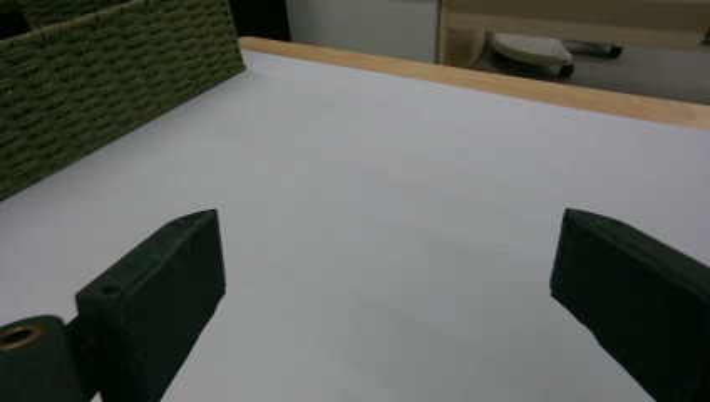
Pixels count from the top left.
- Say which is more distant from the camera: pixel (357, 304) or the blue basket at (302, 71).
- I can't see the blue basket here.
- Tell me how far into the scene pixel (313, 355) sits, measured from the camera.
- 0.204 m
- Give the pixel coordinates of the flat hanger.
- I can't spot any flat hanger.
- Tell me the distance from the viewpoint to the basket at (102, 76).
- 0.372 m
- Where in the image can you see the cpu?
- No cpu in view, so I can't say.
